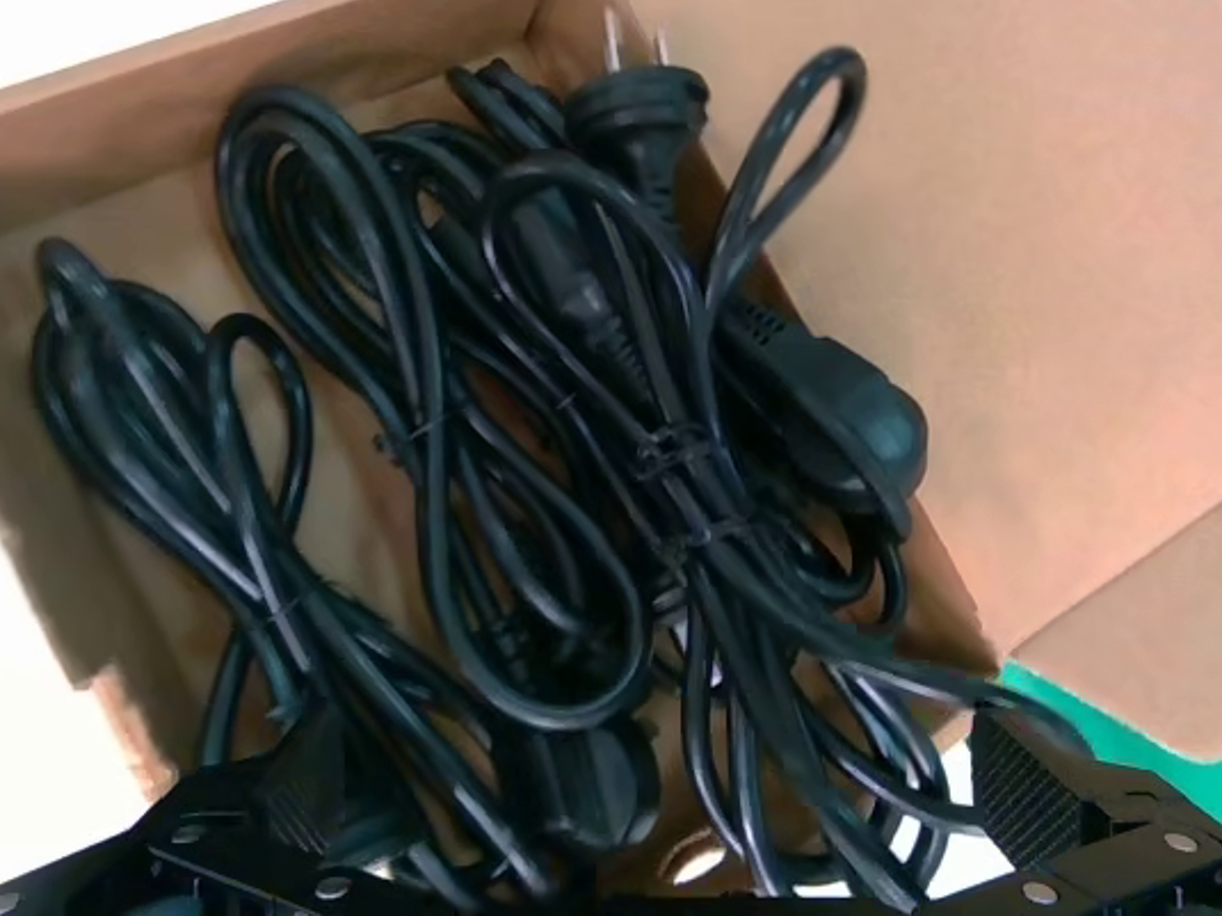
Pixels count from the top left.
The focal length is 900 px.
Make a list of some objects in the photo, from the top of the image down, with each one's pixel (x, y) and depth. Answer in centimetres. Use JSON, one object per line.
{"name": "black power cable", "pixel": [599, 437], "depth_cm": 23.1}
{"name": "black power cable", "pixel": [464, 802], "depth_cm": 19.2}

